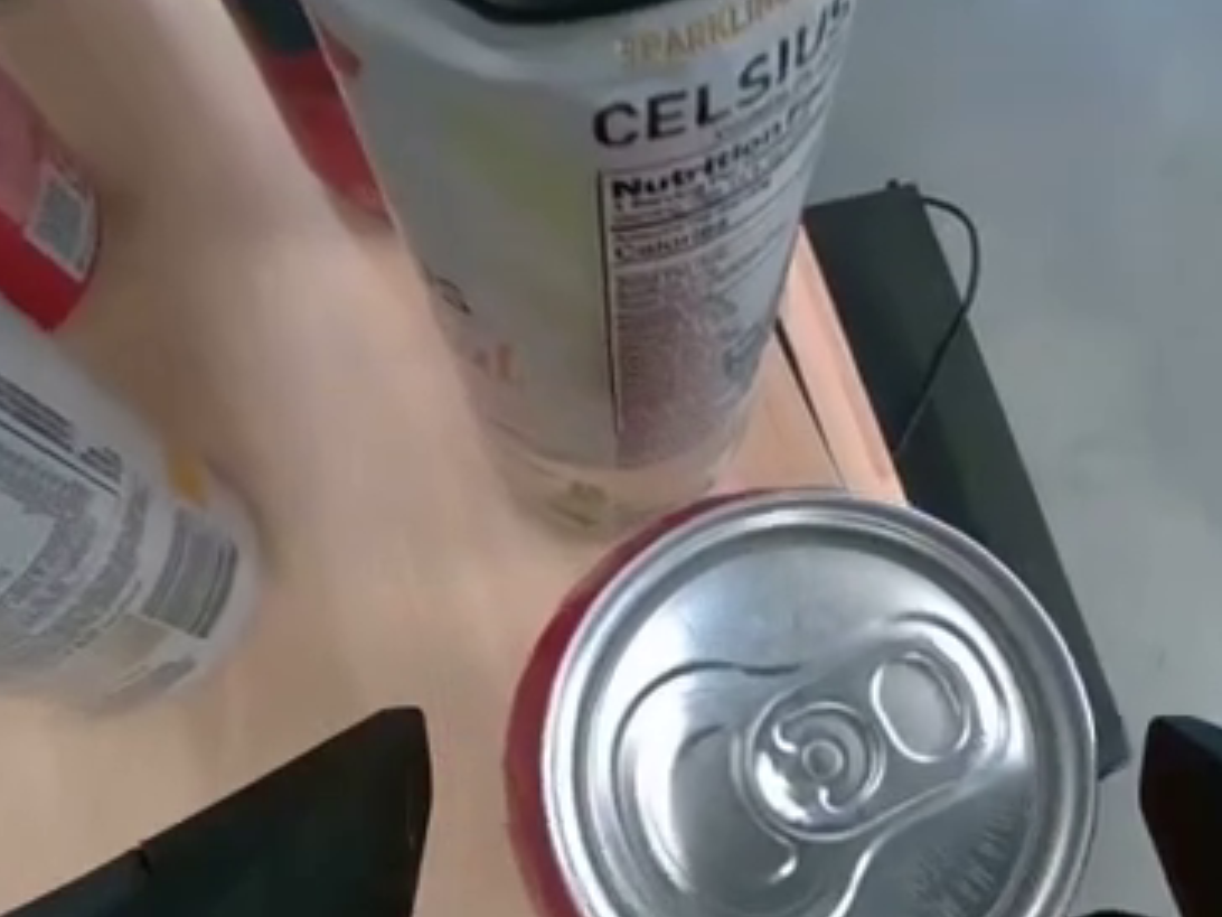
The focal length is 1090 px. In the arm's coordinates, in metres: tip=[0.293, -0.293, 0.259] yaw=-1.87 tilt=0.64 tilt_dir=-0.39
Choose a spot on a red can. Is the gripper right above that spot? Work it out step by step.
Red can: at (810, 770)
Going straight down, the gripper lands at: (814, 752)
Error right in the image ≈ 0.000 m
Error up in the image ≈ -0.002 m
Image right, in the arm's axes = (cos(yaw), sin(yaw)) = (cos(-1.87), sin(-1.87)) = (-0.295, -0.956)
Image up, in the arm's axes = (-sin(yaw), cos(yaw)) = (0.956, -0.295)
Move = error right × image right + error up × image up = 0.000 × (-0.295, -0.956) + (-0.002) × (0.956, -0.295) = (-0.002, 0.001) m
Goal = tip + move = (0.293, -0.293) + (-0.002, 0.001) = (0.291, -0.292) m
Length of the move = √((-0.002)² + 0.001²) = 0.002 m
Lined up (within 0.02 m)? 0.002 < 0.02, so yes
